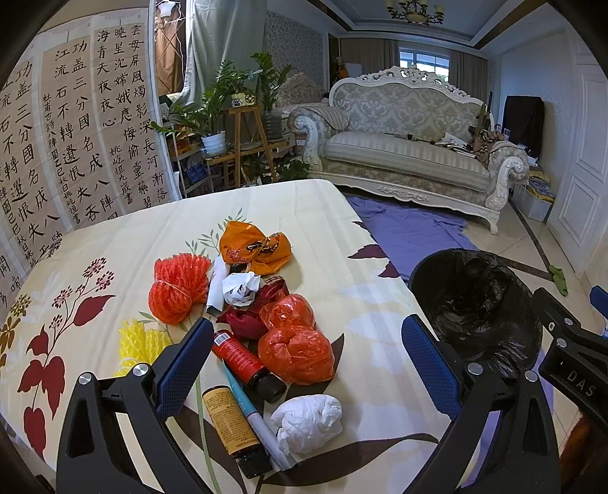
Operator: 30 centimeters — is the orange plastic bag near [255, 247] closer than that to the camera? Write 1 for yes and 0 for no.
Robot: 1
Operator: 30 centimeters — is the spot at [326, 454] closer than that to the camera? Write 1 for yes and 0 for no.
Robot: 1
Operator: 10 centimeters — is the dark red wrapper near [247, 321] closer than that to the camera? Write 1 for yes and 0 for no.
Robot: 0
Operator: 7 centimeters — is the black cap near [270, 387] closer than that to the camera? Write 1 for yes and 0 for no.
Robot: 0
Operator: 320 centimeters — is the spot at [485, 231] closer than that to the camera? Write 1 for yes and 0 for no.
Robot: 1
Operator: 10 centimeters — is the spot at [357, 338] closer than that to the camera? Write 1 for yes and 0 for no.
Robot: 0
